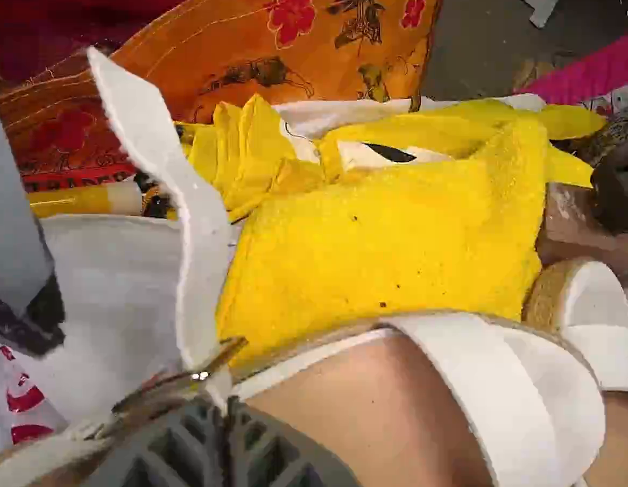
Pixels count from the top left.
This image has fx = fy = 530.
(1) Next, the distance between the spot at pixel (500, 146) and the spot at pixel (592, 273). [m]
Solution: 0.096 m
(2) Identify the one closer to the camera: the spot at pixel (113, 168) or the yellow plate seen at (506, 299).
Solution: Not in this picture
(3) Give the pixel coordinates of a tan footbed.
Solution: (395, 414)
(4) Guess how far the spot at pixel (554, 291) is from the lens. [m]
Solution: 0.274 m
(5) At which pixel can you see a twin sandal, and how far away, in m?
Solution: (611, 355), 0.245 m
